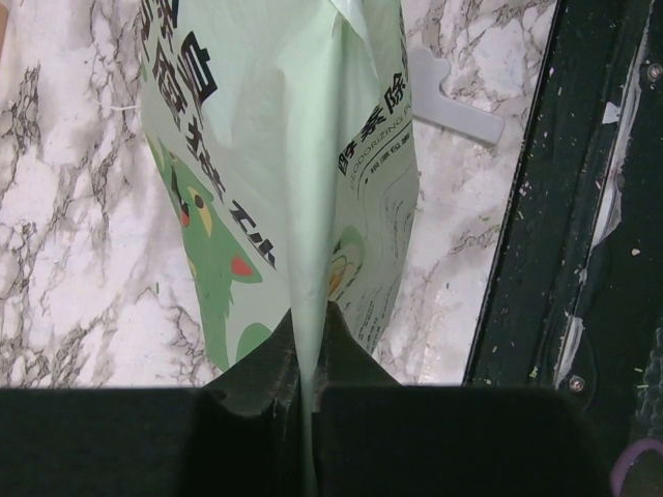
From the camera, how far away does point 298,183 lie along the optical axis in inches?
3.78

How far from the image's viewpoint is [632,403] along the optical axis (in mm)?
329

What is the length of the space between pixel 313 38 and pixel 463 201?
266mm

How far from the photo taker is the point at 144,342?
346 millimetres

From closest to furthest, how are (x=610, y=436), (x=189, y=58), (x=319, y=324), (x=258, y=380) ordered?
(x=258, y=380) → (x=319, y=324) → (x=189, y=58) → (x=610, y=436)

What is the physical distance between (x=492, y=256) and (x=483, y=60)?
148 millimetres

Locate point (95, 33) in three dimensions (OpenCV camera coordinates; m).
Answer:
(-0.182, -0.166, 0.348)

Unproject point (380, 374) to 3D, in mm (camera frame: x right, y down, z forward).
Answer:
(9, 24, 84)

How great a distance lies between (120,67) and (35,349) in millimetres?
228

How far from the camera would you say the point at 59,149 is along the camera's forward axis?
13.72 inches

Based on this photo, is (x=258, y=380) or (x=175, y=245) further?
(x=175, y=245)

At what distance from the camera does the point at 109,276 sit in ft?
1.14

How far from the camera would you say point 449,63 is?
1.086 ft

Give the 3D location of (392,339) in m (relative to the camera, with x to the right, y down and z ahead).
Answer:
(0.046, 0.069, 0.339)

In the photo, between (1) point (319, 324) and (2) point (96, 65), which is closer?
(1) point (319, 324)

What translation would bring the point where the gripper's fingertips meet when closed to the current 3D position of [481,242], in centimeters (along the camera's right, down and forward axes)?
(11.8, -2.5, 18.8)

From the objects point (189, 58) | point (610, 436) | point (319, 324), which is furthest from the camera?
point (610, 436)

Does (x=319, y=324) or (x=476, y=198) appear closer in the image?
(x=319, y=324)

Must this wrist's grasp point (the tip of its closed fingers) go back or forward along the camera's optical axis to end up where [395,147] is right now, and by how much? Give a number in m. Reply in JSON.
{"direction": "forward", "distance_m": 0.025}

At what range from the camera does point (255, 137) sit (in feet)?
0.38

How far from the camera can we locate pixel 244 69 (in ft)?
0.36

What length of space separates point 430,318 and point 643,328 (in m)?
0.16

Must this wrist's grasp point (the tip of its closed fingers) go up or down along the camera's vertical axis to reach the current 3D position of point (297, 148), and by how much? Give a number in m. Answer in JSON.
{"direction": "up", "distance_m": 0.042}

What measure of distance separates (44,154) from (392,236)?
0.29 m

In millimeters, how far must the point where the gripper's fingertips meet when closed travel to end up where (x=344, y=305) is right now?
21

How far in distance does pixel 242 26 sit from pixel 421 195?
24.8 centimetres

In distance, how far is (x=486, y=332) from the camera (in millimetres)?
337
